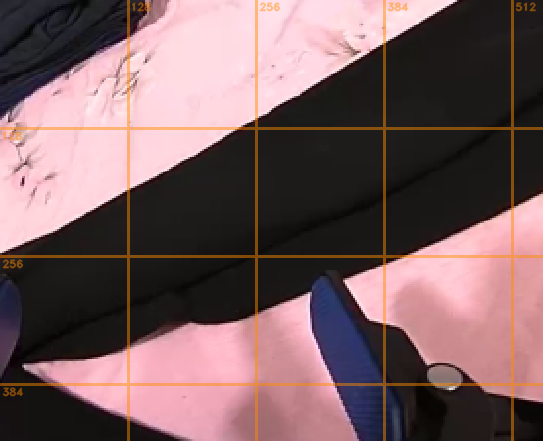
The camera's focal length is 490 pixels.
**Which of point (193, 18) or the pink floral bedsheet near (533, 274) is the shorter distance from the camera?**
The pink floral bedsheet near (533, 274).

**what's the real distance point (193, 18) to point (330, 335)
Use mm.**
309 millimeters.

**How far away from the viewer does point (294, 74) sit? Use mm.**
285 millimeters.

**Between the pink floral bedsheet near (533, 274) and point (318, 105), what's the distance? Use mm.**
131 millimeters.

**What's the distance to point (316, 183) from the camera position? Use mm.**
217 millimeters.

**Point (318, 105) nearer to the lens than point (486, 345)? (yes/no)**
No.

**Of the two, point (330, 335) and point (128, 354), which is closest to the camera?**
Point (330, 335).

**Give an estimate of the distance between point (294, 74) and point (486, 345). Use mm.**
191 millimeters.

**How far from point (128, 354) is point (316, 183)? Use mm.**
116 millimeters.

